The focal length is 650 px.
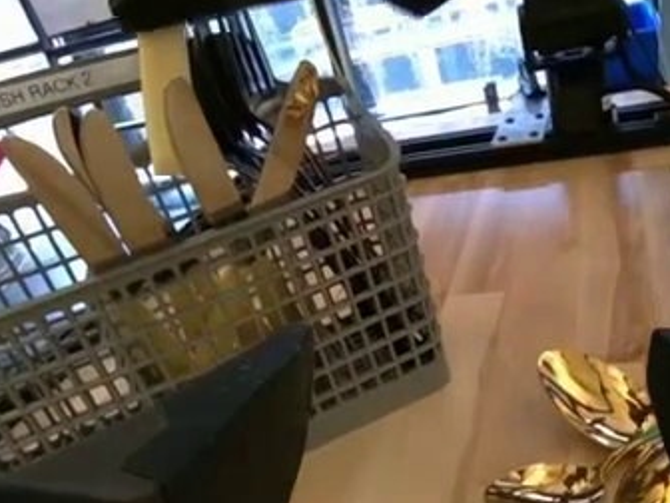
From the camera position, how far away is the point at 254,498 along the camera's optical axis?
0.081m

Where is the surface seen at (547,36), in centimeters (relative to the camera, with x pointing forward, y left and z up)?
(52.9, -18.0, 18.2)

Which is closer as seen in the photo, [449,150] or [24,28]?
[449,150]

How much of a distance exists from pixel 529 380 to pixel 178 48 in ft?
0.761

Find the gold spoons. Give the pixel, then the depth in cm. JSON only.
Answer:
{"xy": [651, 496], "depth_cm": 24.5}

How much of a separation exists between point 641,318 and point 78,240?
29.0 cm

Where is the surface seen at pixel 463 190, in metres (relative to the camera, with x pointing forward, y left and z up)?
(0.588, -0.120, 0.056)

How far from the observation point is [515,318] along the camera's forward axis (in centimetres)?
38.7

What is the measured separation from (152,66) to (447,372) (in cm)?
21.3

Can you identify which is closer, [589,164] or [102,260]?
[102,260]

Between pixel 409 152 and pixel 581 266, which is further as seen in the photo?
pixel 409 152

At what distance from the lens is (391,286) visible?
1.046 feet

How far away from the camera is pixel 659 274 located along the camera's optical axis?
382 millimetres

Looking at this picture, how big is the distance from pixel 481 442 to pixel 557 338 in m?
0.087

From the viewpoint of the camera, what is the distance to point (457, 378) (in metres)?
0.354

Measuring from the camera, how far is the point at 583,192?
51.2 cm

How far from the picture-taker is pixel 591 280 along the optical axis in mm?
398

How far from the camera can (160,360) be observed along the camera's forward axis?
0.299 metres
